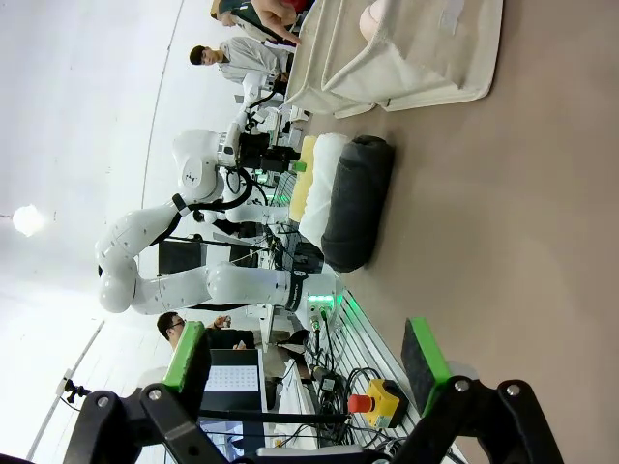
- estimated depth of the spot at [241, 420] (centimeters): 69
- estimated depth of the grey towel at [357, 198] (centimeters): 50
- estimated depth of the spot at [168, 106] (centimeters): 383
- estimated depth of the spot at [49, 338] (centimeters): 279
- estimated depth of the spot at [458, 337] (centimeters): 32
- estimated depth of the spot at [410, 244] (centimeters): 44
